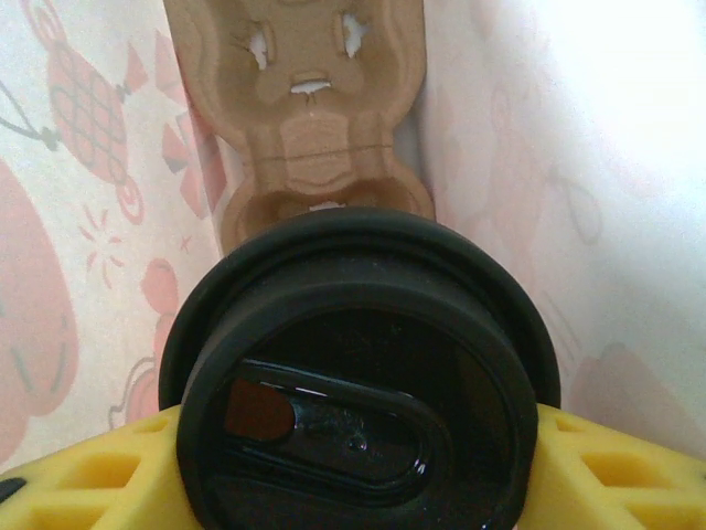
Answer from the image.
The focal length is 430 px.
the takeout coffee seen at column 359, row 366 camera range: 7.8 cm.
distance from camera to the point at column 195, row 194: 20.2 cm.
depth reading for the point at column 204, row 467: 7.7 cm.
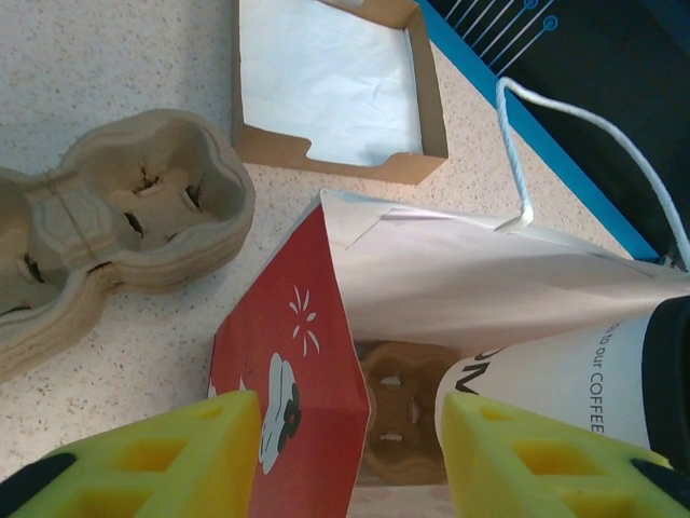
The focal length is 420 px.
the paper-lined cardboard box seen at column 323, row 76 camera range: 43.8 cm.
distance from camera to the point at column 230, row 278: 35.5 cm.
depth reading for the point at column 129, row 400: 29.9 cm.
